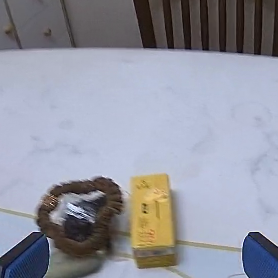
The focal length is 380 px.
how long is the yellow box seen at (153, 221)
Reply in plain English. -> Looks like 75 mm.
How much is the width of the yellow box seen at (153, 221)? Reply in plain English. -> Close to 34 mm.
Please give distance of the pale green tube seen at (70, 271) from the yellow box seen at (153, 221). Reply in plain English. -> Around 74 mm, point to point.
